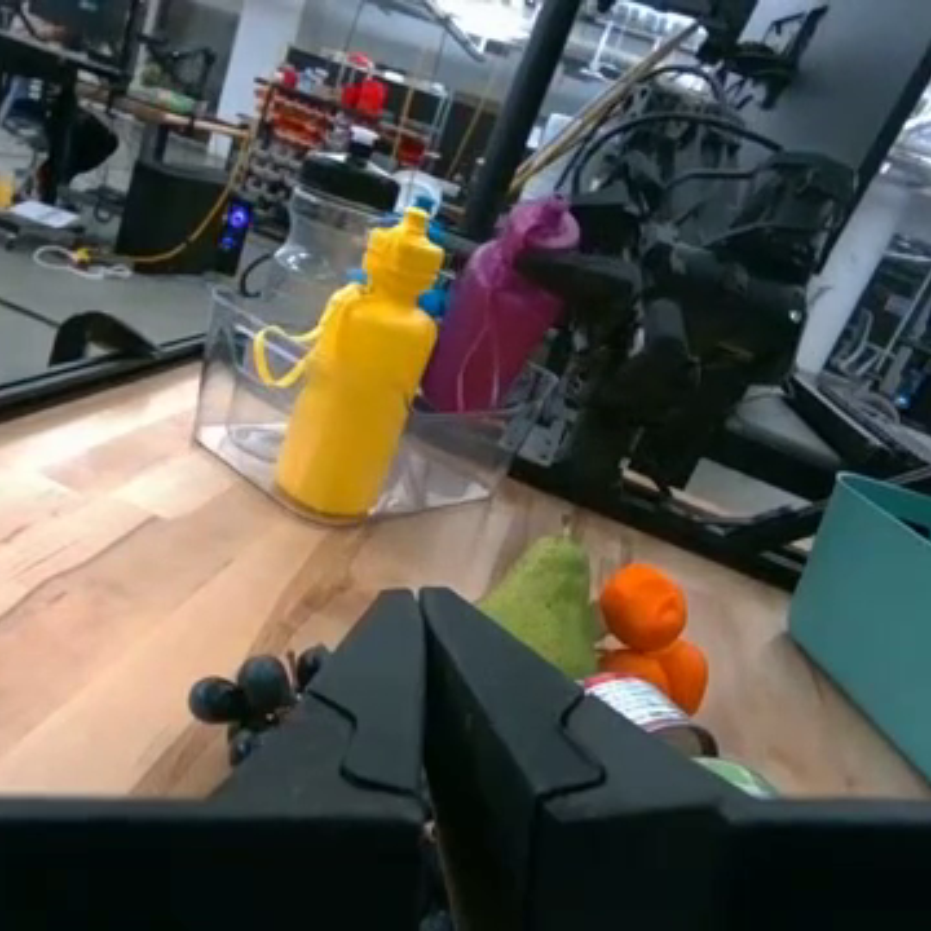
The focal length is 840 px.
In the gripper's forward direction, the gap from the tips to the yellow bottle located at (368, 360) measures 15.3 in.
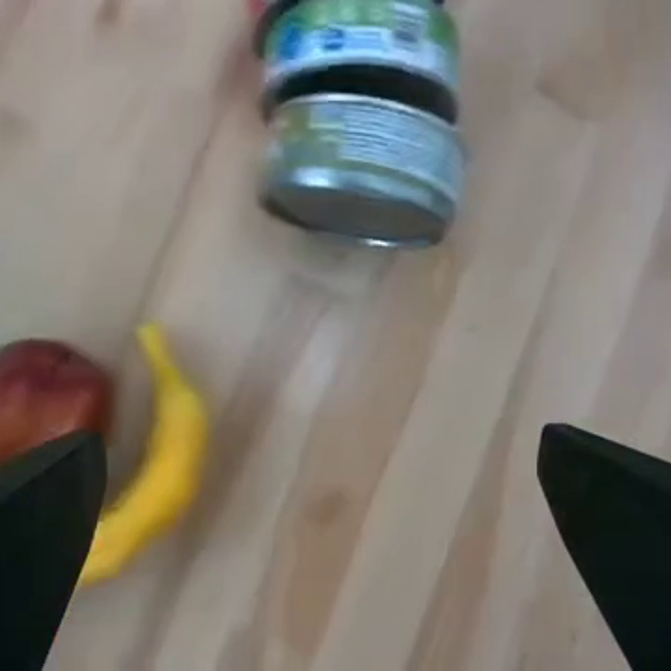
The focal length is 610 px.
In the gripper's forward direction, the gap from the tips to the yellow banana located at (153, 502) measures 4.6 in.
